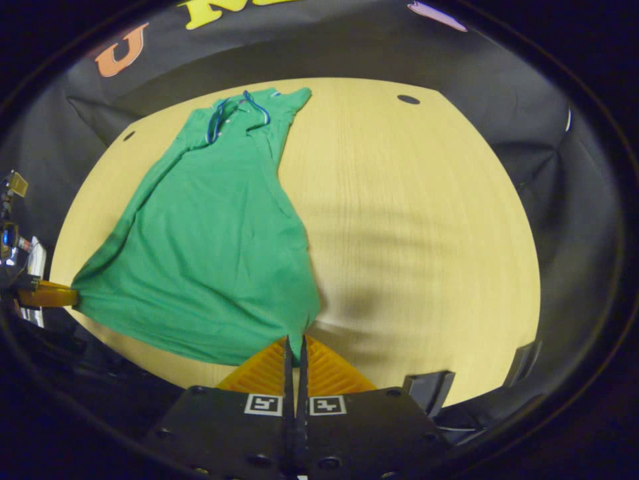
how much further is the surface at (312, 132) than the surface at (395, 253) from the cam
Answer: about 0.088 meters
The surface at (267, 95) — depth?
Answer: about 0.371 meters
what's the gap in depth from the surface at (130, 320) to the surface at (435, 147)
Answer: about 0.111 meters
Depth reading at the surface at (171, 363)?
Answer: about 0.162 meters
Judge whether the surface at (349, 344) lies more than 0.1 meters away from the camera.
Answer: yes
